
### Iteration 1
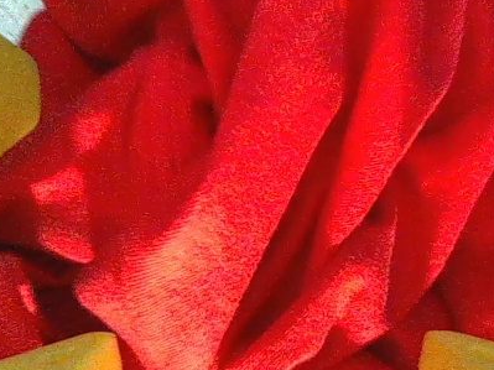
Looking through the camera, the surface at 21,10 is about 0.25 meters away.
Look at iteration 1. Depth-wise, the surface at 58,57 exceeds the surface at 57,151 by 0.03 meters.
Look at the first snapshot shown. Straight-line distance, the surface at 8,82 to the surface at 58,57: 0.05 meters.

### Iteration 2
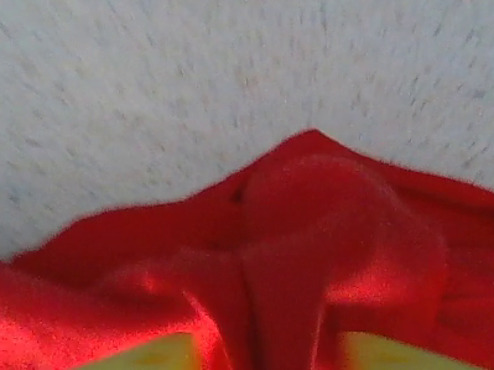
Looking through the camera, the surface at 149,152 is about 0.29 meters away.
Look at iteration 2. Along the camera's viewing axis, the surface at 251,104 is 0.29 meters out.
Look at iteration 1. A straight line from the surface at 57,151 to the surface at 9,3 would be 0.18 meters long.

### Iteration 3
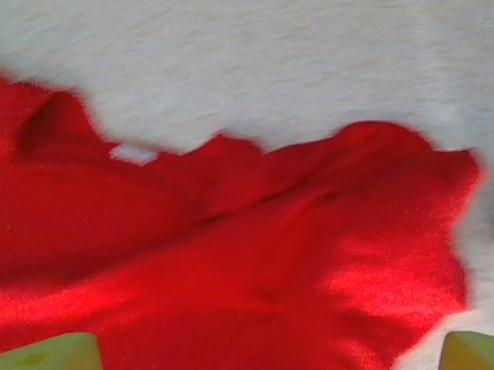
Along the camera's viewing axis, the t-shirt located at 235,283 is 0.32 meters out.
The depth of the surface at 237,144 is 0.35 meters.
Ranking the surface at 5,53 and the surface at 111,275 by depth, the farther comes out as the surface at 5,53.
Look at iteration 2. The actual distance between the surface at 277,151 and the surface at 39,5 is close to 0.18 meters.
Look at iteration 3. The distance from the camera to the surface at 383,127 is 0.33 meters.
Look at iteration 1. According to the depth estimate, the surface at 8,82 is 0.10 meters from the camera.
